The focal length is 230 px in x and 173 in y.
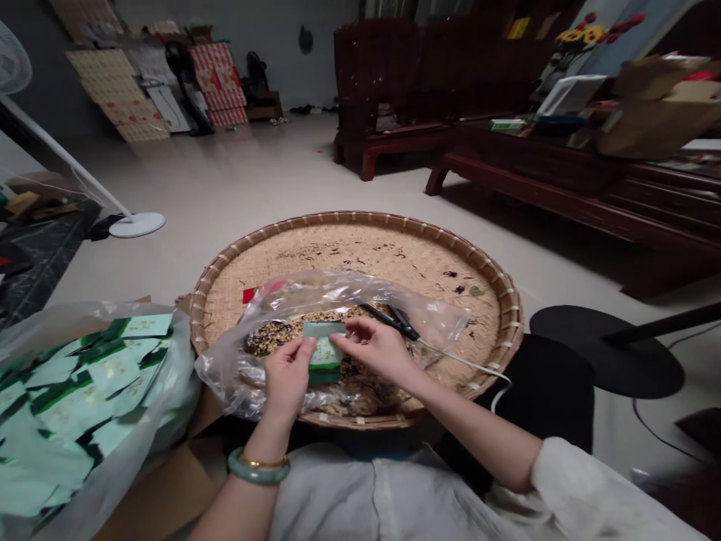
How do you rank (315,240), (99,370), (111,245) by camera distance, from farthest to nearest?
1. (111,245)
2. (315,240)
3. (99,370)

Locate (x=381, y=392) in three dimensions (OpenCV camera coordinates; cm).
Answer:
(2.8, 24.7, 36.8)

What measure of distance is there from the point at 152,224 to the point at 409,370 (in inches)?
76.99

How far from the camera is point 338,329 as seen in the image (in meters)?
0.321

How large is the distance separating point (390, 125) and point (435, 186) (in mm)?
658

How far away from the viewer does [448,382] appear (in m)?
0.422

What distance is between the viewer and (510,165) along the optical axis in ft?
4.472

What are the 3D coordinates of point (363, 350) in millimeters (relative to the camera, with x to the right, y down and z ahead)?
(1, 133, 297)

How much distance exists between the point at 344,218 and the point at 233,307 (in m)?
0.473

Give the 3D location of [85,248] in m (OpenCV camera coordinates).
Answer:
(-1.812, -0.194, 1.230)

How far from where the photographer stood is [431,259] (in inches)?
26.49

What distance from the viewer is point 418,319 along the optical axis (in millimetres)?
444

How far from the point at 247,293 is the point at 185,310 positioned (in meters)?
0.148

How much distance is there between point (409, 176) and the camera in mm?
2072

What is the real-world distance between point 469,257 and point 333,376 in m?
0.486

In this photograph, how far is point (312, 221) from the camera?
28.72 inches

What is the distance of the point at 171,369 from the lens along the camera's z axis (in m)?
0.275

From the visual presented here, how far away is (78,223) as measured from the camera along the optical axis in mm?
1275

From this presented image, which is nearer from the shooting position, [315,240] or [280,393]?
[280,393]

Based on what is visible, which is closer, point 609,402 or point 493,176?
point 609,402

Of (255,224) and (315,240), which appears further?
(255,224)

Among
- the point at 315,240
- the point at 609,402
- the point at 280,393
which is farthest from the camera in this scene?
the point at 609,402

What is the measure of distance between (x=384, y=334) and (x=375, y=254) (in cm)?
39.7
